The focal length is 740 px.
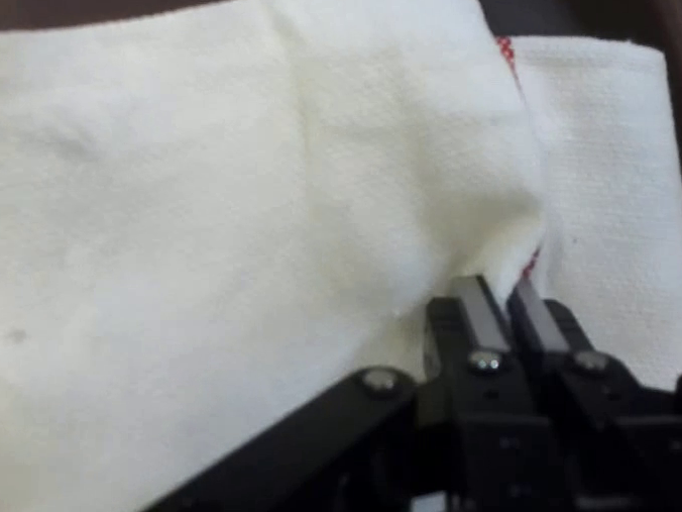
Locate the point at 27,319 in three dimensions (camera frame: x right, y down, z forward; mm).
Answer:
(-67, 14, 159)

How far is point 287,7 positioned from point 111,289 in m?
0.075

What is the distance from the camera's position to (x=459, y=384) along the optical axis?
0.400ft

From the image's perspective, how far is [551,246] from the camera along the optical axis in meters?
0.177

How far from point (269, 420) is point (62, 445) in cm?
4.4

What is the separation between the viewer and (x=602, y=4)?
0.638 ft

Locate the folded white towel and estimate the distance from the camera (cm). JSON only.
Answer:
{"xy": [142, 217], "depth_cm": 16.6}

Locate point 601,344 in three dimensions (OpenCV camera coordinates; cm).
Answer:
(6.4, 2.2, 18.0)

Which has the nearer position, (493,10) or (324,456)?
(324,456)

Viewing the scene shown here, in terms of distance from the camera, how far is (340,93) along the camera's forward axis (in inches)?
6.59

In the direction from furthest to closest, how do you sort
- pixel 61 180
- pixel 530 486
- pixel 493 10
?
pixel 493 10, pixel 61 180, pixel 530 486

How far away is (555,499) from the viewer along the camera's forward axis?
88 millimetres

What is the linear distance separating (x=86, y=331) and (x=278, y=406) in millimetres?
45

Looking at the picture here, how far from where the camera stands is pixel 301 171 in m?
0.170

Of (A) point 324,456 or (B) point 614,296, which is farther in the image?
(B) point 614,296

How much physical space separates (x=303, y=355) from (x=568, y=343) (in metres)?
0.060

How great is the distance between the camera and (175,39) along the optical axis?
16.8 centimetres

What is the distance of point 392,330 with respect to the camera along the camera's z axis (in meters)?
0.170
